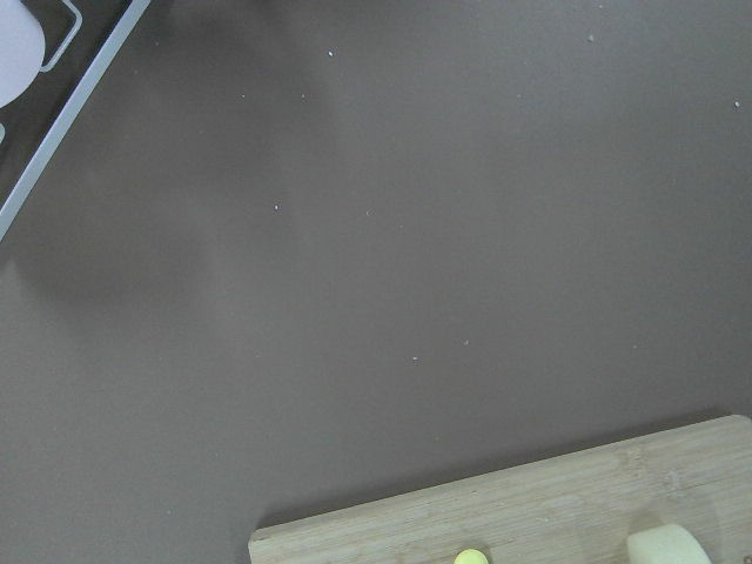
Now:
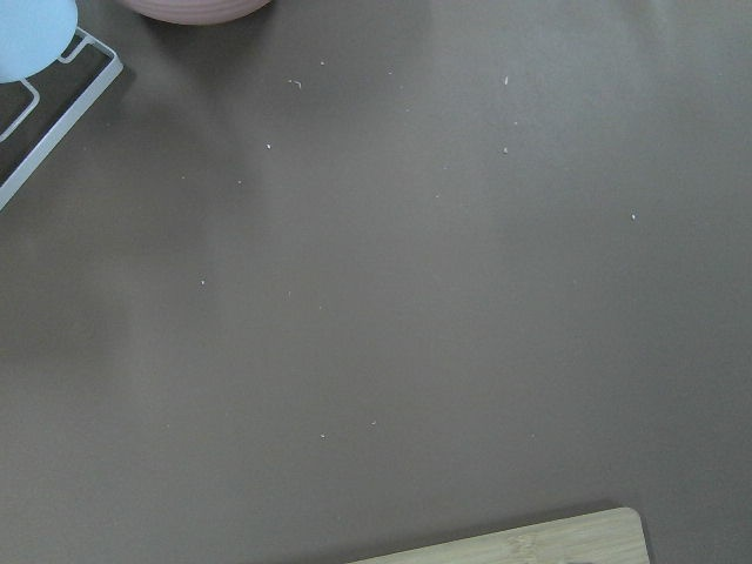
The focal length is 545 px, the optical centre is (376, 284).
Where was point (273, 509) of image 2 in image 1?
[371, 435]
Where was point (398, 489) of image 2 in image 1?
[497, 408]
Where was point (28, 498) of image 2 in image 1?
[127, 438]
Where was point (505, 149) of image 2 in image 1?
[591, 37]
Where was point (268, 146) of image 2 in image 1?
[330, 53]
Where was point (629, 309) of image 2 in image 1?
[734, 206]
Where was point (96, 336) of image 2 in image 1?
[174, 272]
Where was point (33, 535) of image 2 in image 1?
[136, 473]
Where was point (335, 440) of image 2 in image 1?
[428, 362]
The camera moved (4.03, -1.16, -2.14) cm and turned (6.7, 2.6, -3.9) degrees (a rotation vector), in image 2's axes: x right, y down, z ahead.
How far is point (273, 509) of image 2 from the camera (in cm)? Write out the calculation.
Same point in image 1: (371, 435)
Lens distortion: small
Corrected for the turn = (371, 435) rotated by (-6.7, -2.6, 3.9) degrees = (333, 505)
Disparity in x = 333 − 273 = 60 px
Pixels from centre = 333 − 376 = -43 px
Depth = (focal length × move right − pixels from centre × move ahead) / disparity = (545 × 4.03 − (-43) × (-2.14)) / 60 = (2196.35 − 92.02) / 60 = 2104.33 / 60 = 35.1 cm
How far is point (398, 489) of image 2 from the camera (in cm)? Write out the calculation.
Same point in image 1: (497, 408)
Lens distortion: small
Corrected for the turn = (497, 408) rotated by (-6.7, -2.6, 3.9) degrees = (464, 483)
Disparity in x = 464 − 398 = 66 px
Pixels from centre = 464 − 376 = 88 px
Depth = (focal length × move right − pixels from centre × move ahead) / disparity = (545 × 4.03 − 88 × (-2.14)) / 66 = (2196.35 − (-188.32)) / 66 = 2384.67 / 66 = 36.1 cm
